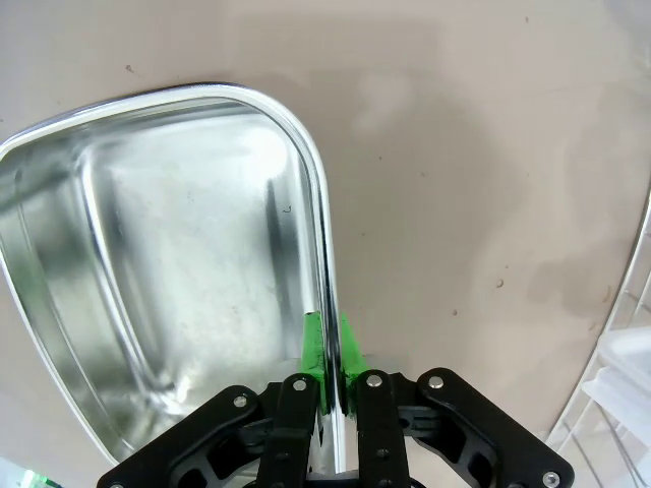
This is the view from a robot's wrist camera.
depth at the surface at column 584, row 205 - 15.0 centimetres
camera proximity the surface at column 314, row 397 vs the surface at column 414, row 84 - the surface at column 314, row 397
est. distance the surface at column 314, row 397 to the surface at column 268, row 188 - 8.7 centimetres
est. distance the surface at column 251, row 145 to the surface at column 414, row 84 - 6.8 centimetres
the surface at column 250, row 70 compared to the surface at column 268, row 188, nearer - the surface at column 250, row 70
